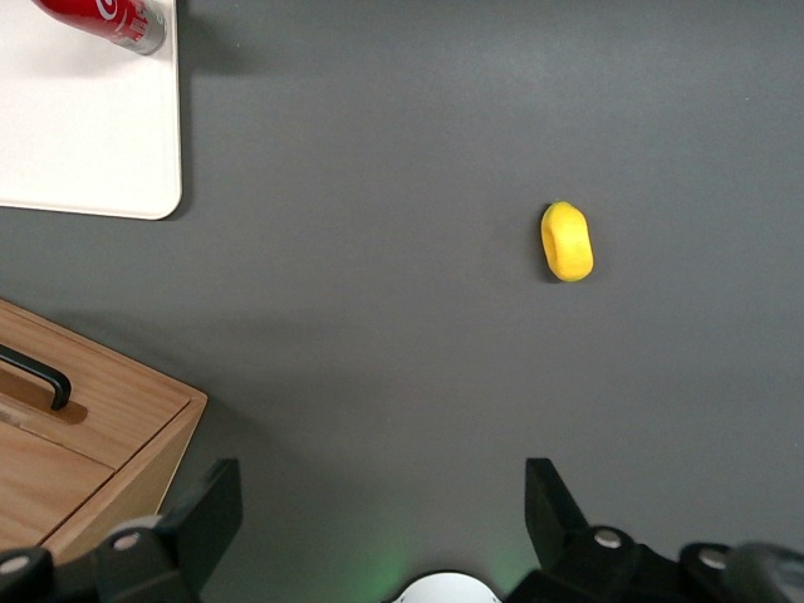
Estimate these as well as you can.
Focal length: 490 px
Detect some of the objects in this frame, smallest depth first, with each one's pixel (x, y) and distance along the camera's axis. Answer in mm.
- wooden drawer box: [109, 456]; 432 mm
- yellow toy: [565, 239]; 492 mm
- white tray: [89, 123]; 497 mm

